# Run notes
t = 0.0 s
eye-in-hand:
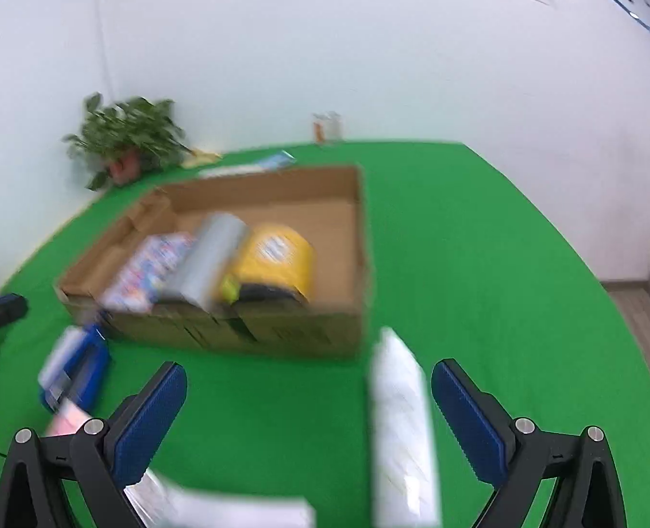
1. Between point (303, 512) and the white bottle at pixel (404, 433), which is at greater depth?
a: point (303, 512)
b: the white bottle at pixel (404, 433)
b
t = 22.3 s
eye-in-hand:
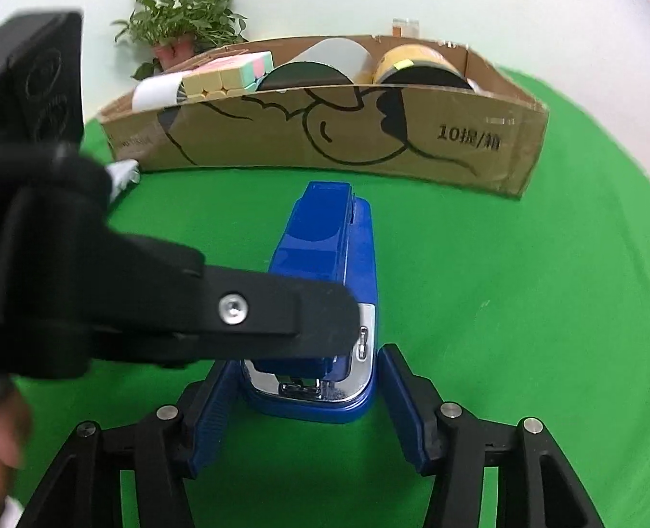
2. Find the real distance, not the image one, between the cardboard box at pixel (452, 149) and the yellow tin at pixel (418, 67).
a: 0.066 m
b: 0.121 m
a
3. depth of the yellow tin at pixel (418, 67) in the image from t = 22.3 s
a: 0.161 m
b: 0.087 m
a
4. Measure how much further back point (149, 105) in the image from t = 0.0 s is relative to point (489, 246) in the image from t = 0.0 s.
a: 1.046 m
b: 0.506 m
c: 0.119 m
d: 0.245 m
b
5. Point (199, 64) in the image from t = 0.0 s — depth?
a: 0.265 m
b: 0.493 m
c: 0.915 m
c
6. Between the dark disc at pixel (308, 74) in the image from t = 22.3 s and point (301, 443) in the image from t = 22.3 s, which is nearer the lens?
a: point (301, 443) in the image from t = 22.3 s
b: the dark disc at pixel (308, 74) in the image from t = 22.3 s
a
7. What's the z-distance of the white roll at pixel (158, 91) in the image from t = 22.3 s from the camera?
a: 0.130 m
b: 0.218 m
b
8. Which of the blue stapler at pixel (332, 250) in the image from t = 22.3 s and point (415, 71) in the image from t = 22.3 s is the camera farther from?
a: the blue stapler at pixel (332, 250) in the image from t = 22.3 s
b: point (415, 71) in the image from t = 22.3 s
b
